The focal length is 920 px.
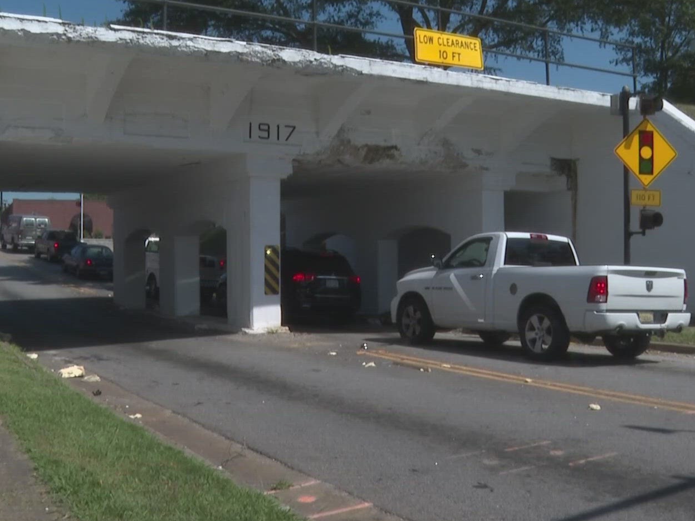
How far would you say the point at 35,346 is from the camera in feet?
53.8

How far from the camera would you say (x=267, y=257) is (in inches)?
689

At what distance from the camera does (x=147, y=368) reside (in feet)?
44.1

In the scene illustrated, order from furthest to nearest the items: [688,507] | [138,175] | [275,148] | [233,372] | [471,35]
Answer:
[471,35] > [138,175] > [275,148] > [233,372] > [688,507]

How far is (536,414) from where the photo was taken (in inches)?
366

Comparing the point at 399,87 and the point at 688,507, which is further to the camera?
the point at 399,87

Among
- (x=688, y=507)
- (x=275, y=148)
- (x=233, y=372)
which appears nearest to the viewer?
(x=688, y=507)

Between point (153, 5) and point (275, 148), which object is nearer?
point (275, 148)

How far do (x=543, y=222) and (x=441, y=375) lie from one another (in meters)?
10.9

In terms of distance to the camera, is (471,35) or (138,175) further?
(471,35)

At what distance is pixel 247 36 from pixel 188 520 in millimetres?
25329

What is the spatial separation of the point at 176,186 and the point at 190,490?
15.7 m

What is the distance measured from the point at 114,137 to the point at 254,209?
3.01 metres

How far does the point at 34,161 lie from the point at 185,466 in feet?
43.0

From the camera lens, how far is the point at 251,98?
1710 cm

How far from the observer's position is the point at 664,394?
1035 cm

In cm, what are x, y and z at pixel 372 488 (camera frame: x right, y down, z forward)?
(18, 167, 678)

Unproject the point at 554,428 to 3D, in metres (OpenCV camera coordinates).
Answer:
(1.92, 1.56, 8.65)

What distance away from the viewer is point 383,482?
6.95 meters

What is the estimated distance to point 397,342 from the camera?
16.2 m

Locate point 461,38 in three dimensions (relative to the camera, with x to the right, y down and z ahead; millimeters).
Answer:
(2204, -4305, 17965)

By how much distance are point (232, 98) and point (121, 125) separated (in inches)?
79.0

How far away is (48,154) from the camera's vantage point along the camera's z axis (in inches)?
677
